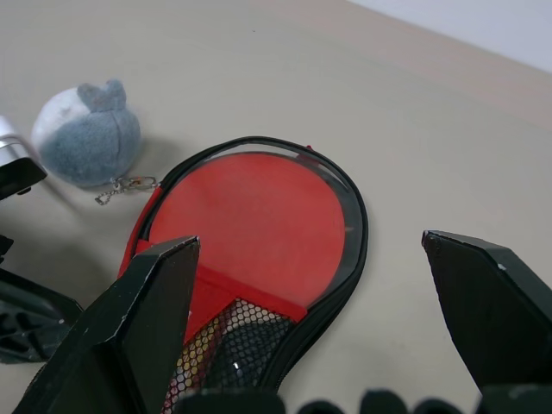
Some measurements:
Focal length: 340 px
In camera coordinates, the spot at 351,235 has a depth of 26.7 centimetres.
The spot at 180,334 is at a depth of 8.5 centimetres.
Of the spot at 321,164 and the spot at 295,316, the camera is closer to the spot at 295,316.
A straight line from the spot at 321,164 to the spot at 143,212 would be 16.1 centimetres long.
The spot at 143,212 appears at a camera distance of 26.3 centimetres.
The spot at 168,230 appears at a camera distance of 25.8 centimetres.
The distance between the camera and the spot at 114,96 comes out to 26.7 centimetres.
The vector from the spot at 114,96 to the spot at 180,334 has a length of 24.1 centimetres.
